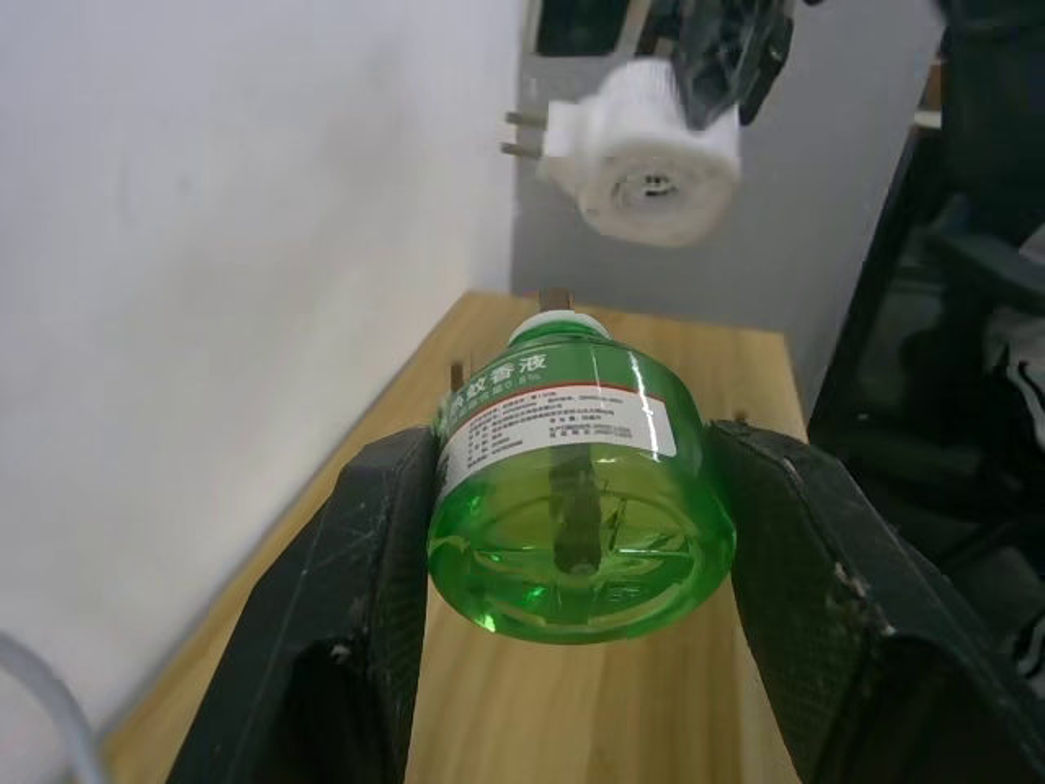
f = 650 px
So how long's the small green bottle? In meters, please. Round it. That's around 0.06 m.
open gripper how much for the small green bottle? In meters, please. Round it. Maybe 0.04 m.
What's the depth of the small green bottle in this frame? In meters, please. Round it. That's 0.08 m.
